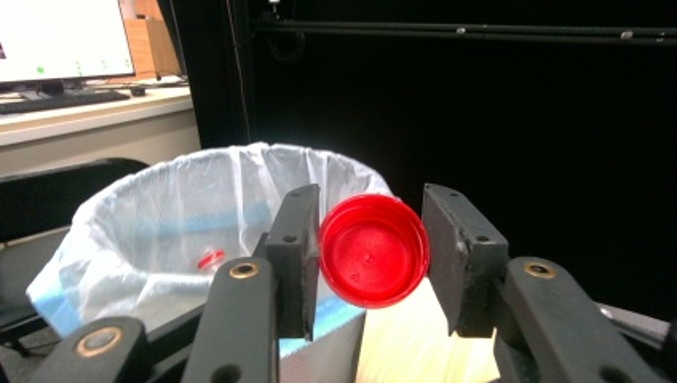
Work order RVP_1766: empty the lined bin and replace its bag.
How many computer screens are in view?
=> One
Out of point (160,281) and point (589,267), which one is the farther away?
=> point (589,267)
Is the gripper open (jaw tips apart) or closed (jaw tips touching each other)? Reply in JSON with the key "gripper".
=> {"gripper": "open"}
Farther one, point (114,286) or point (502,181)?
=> point (502,181)
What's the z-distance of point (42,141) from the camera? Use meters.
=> 1.22 m
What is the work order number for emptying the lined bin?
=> RVP_1766
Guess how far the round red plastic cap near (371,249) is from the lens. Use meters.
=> 0.10 m
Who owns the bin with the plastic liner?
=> Can't tell from the photo
